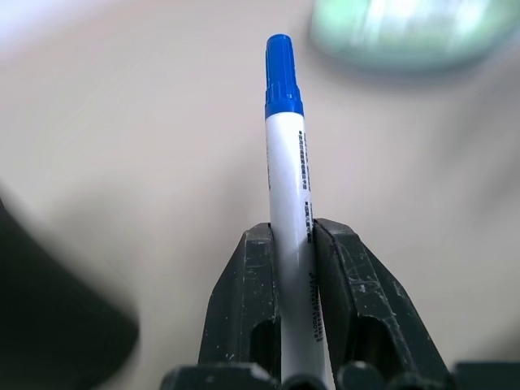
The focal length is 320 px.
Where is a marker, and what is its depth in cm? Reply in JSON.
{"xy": [286, 179], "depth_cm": 9.8}
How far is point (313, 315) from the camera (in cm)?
8.8
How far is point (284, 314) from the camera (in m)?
0.089
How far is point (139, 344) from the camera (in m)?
0.178
